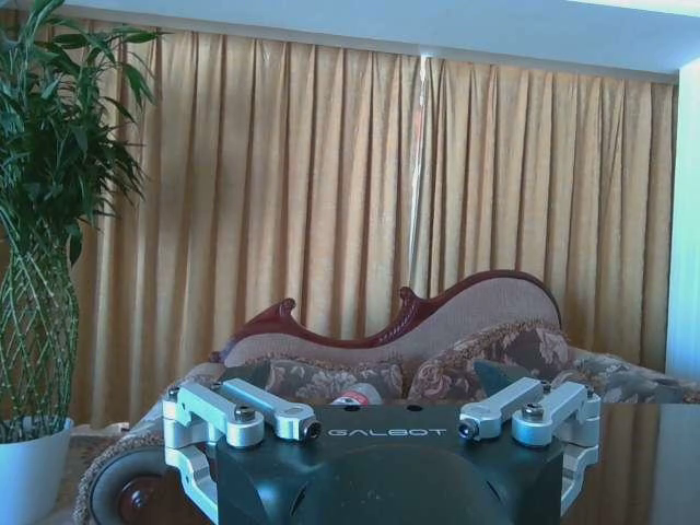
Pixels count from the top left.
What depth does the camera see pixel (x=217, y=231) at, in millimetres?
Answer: It's roughly 2511 mm from the lens.
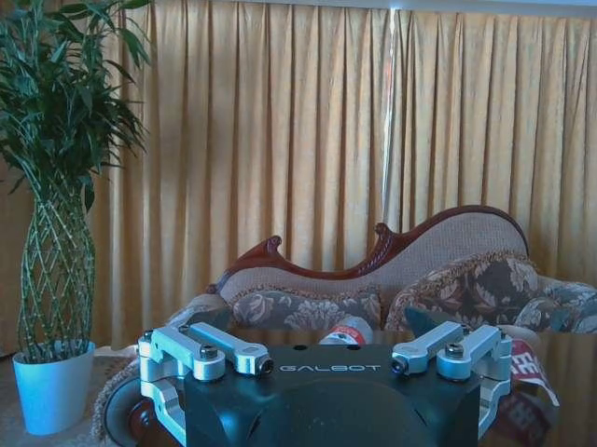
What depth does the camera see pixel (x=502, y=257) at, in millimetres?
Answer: It's roughly 1702 mm from the lens.
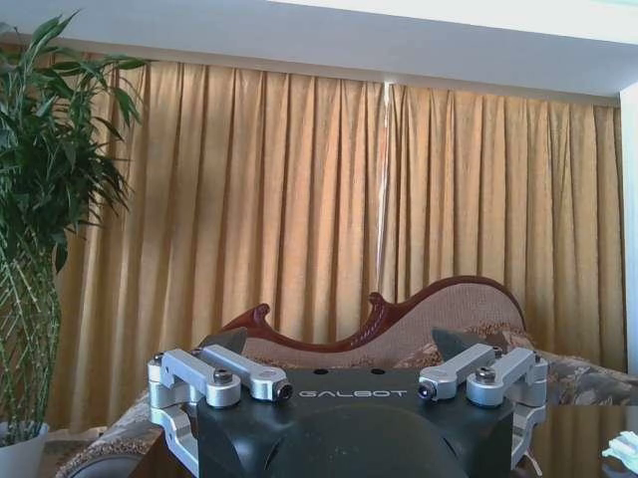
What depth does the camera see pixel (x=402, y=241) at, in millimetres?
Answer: It's roughly 2593 mm from the lens.
